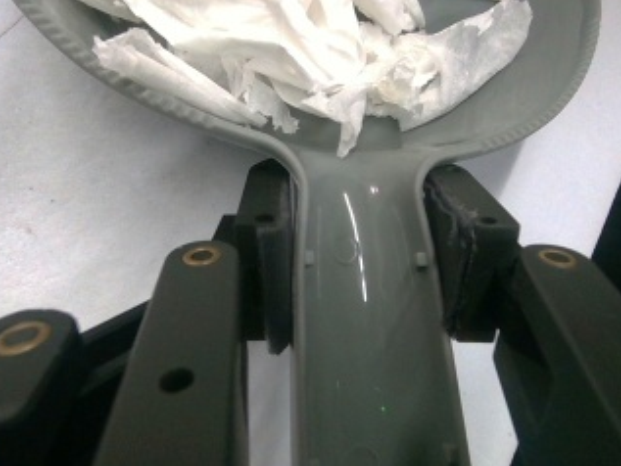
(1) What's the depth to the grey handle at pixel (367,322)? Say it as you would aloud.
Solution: nine centimetres
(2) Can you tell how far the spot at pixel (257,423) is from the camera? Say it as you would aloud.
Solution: twelve centimetres
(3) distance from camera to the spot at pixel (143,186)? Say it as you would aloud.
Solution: twelve centimetres
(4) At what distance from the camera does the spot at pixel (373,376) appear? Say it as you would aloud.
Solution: eight centimetres
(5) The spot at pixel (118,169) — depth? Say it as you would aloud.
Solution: twelve centimetres
